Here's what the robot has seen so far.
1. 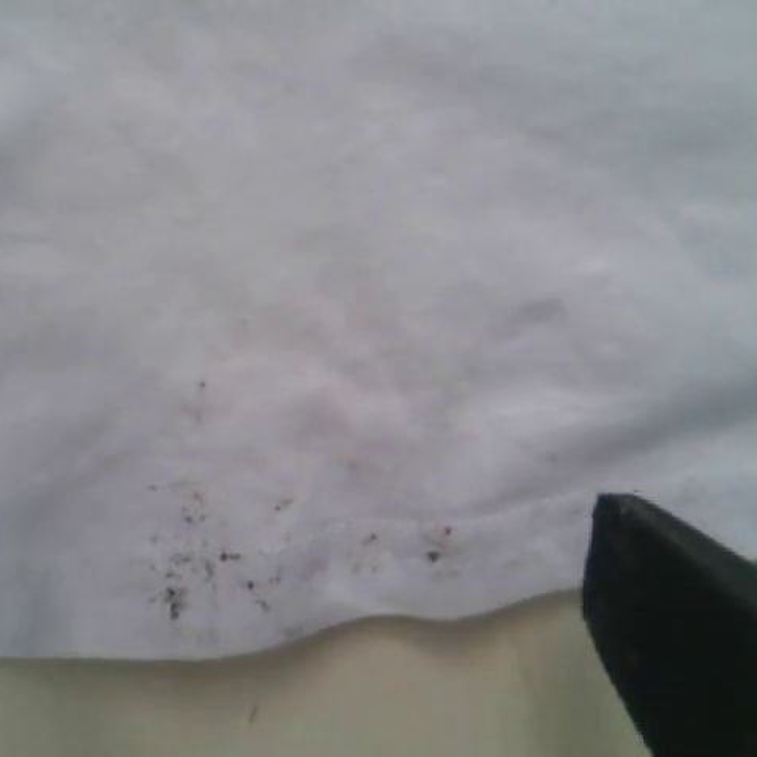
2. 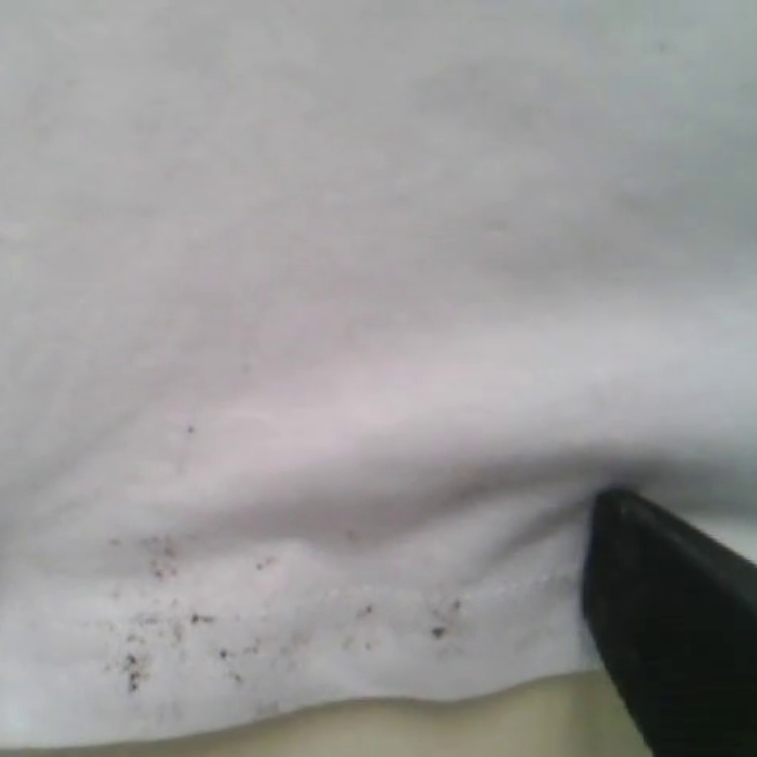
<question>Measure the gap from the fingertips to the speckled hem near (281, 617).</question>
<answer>0.010 m</answer>
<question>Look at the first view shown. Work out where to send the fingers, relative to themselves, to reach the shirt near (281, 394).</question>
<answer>Left by 0.001 m / up by 0.015 m / forward by 0.024 m</answer>
